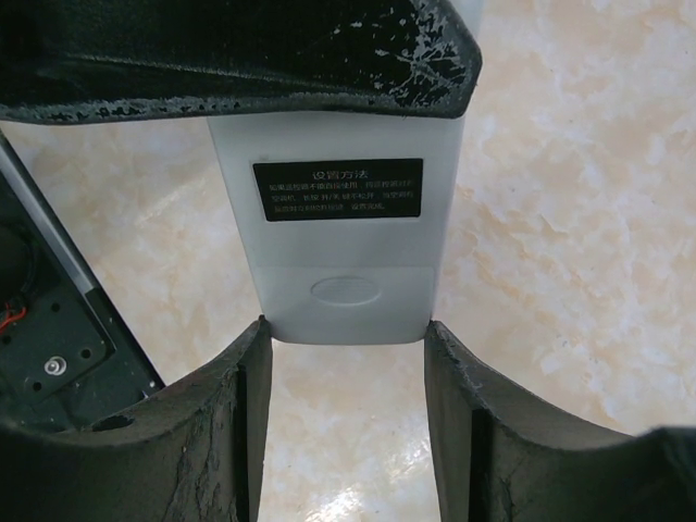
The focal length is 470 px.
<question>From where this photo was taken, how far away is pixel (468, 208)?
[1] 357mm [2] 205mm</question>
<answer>[1]</answer>
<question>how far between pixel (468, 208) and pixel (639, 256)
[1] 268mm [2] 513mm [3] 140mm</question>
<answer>[3]</answer>
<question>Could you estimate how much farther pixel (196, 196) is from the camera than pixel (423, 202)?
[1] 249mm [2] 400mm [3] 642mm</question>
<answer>[1]</answer>
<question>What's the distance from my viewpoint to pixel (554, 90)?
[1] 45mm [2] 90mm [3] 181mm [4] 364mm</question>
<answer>[4]</answer>
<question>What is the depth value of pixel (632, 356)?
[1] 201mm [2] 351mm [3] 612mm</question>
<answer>[2]</answer>
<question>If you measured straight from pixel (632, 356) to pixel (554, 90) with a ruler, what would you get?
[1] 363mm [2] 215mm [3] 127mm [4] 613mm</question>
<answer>[2]</answer>
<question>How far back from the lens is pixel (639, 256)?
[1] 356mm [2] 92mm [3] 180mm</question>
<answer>[1]</answer>
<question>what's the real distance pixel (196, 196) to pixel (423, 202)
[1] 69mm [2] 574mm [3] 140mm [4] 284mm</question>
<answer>[4]</answer>
